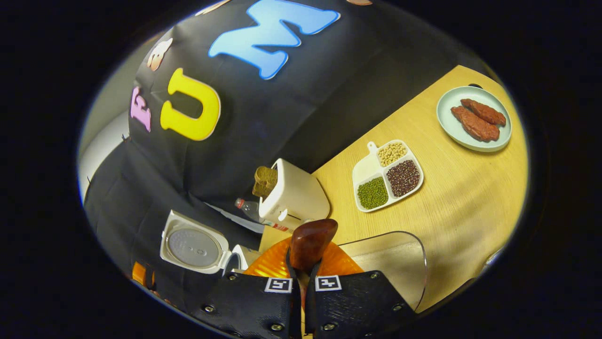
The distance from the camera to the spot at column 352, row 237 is 29 centimetres.
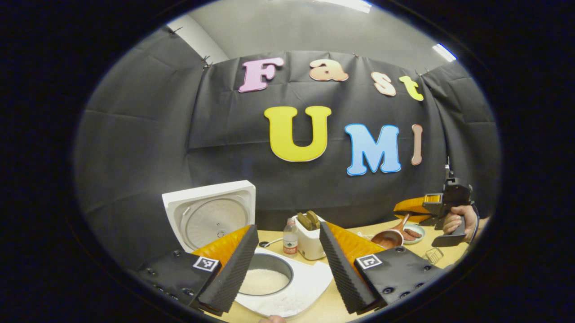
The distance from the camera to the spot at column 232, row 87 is 76 centimetres.
